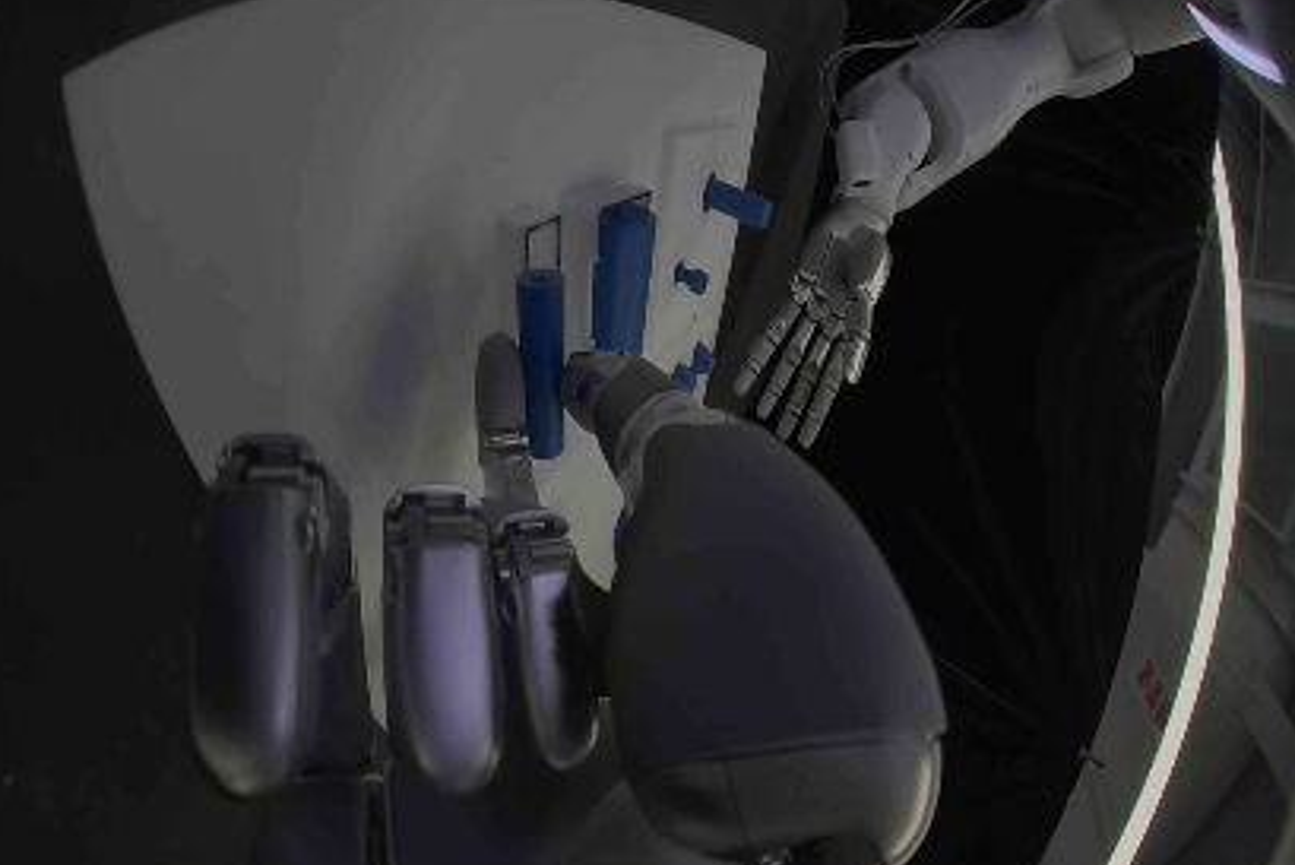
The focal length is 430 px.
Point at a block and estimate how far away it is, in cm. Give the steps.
Location: (622, 264)
Endpoints: (593, 270), (650, 277)
Apparent size = sqrt((650 - 593)^2 + (277 - 270)^2) = 57 px
Physical size ≈ 2.4 cm
Distance = focal length * physical size / apparent size = 430 * 2.4 / 57 = 18.1 cm
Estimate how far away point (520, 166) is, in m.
0.139
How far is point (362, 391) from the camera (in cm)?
12.0
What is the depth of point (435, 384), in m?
0.145
